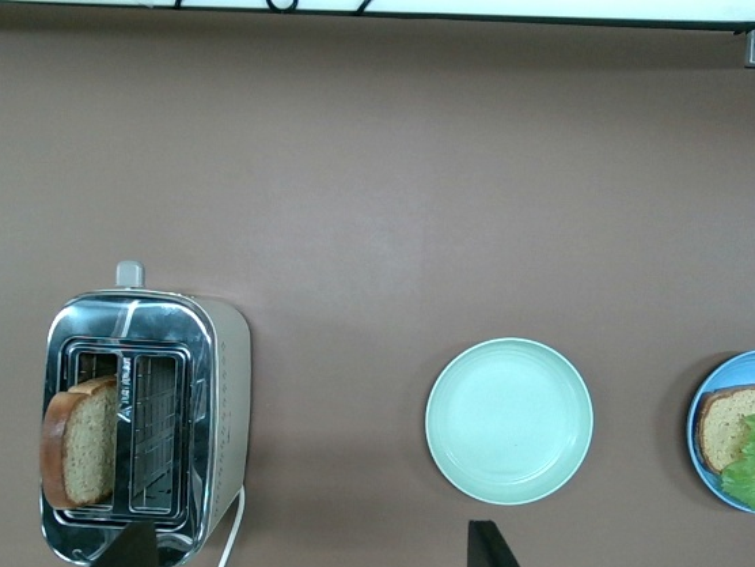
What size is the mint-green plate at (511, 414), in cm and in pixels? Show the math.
True span: about 19.9 cm
Edge pixels: (425, 421), (592, 421)
Span in pixels = 592 - 425 = 167 px
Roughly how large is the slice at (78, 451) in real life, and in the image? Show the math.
True span: about 10.2 cm
Edge pixels: (78, 385), (78, 506)
Span in pixels = 506 - 385 = 121 px
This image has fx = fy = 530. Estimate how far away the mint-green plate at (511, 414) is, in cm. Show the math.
Depth = focal length * true span / span in pixels = 530 * 19.9 / 167 = 63.2 cm
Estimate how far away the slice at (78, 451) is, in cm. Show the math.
Depth = focal length * true span / span in pixels = 530 * 10.2 / 121 = 44.7 cm
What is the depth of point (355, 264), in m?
0.638
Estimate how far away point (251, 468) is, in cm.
64.4
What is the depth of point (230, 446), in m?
0.535
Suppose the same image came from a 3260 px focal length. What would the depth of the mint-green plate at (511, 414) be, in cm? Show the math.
Depth = focal length * true span / span in pixels = 3260 * 19.9 / 167 = 388.5 cm
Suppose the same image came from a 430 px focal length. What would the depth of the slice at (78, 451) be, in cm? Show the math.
Depth = focal length * true span / span in pixels = 430 * 10.2 / 121 = 36.2 cm
